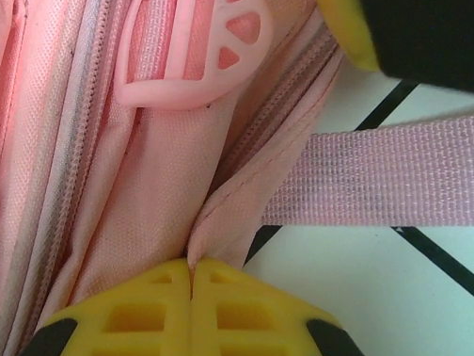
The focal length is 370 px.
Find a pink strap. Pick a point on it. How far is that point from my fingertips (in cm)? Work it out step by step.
Where the fingertips would meet: at (191, 278), depth ≈ 9.4 cm
Pink strap: at (410, 173), depth ≈ 9.3 cm
Ahead = object depth − fingertip depth = 9.3 − 9.4 = -0.1 cm
Right of the fingertips ≈ 5.5 cm
Down from the fingertips ≈ -2.6 cm
Total distance = √(ahead² + right² + down²) = √((-0.1)² + 5.5² + (-2.6)²) = 6.1 cm
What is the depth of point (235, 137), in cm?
9.4
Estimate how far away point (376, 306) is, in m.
0.088
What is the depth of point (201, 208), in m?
0.086
